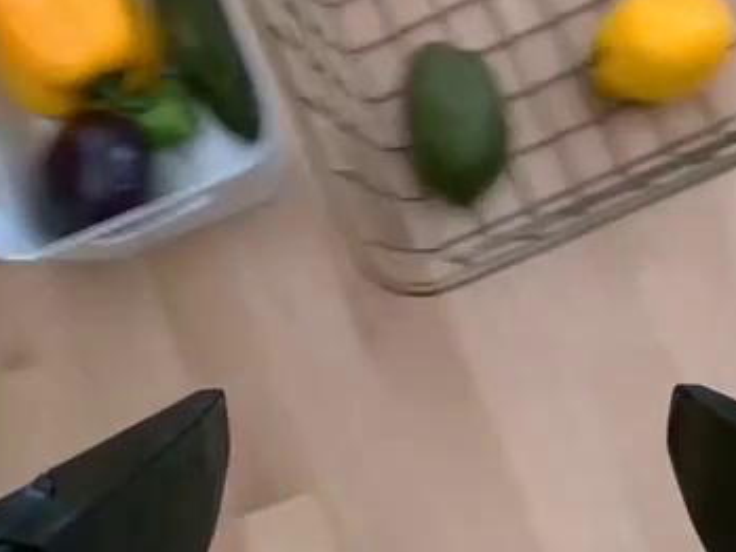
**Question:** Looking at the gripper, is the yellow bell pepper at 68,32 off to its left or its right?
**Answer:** left

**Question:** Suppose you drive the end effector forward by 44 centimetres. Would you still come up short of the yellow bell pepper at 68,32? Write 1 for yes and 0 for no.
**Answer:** 0

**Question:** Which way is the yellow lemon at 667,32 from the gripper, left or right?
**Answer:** right

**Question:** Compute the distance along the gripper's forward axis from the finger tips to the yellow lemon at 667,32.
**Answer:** approximately 8.9 inches

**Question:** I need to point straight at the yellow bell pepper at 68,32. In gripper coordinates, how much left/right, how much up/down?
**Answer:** 5.8 inches to the left, 2.6 inches up

